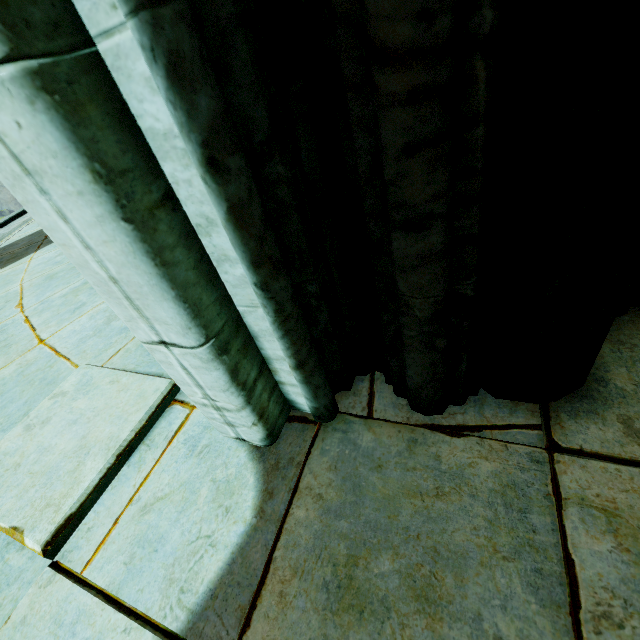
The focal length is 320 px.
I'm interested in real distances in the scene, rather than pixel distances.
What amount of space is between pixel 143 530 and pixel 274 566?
547mm

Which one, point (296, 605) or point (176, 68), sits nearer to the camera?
point (176, 68)

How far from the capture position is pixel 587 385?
3.78 ft

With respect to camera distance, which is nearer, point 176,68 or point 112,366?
point 176,68

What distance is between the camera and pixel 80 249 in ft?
2.54

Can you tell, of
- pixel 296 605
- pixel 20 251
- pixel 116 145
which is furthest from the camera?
pixel 20 251

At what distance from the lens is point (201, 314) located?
90 centimetres

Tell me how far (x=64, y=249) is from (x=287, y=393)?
0.88 m

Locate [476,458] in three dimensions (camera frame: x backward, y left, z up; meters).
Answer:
(-1.08, -0.53, -0.47)

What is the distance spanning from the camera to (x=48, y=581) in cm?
110

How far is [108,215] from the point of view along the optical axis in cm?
67

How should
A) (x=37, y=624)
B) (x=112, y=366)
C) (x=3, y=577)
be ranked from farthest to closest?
(x=112, y=366) > (x=3, y=577) > (x=37, y=624)

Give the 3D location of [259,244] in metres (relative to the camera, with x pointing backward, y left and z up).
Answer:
(-0.80, 0.15, 0.19)

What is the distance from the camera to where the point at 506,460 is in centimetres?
105

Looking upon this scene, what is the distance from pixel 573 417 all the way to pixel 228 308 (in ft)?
3.96

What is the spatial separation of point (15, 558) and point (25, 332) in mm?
2047

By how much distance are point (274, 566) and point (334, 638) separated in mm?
246

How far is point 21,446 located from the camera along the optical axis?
156cm

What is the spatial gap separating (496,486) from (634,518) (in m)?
0.32

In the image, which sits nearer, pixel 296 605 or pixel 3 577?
pixel 296 605

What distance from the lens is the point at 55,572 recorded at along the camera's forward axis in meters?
1.12

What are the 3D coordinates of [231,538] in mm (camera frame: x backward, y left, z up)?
(-1090, 301, -744)

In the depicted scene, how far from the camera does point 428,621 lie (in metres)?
0.82
